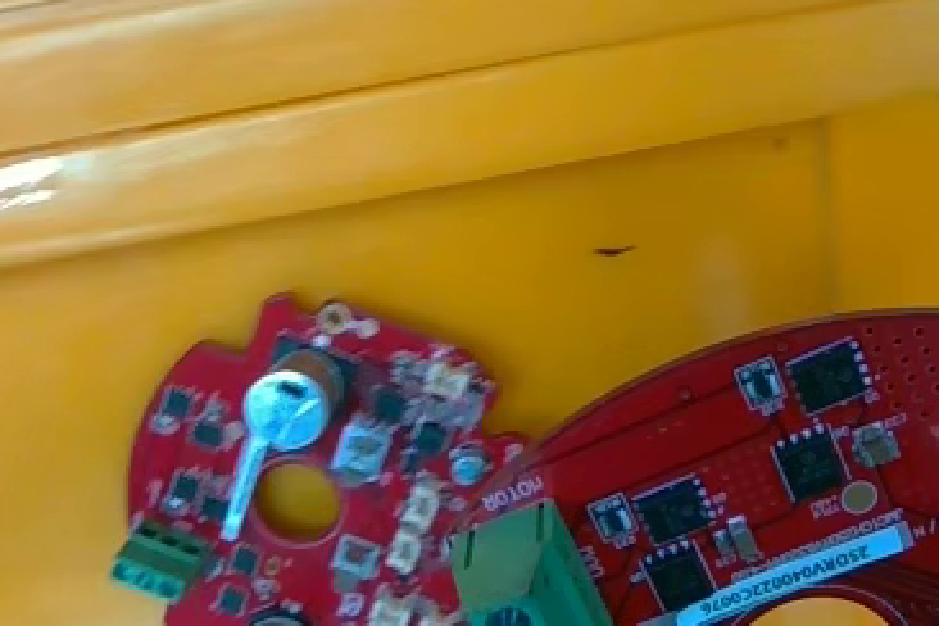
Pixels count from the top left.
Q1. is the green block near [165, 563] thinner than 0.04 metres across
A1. yes

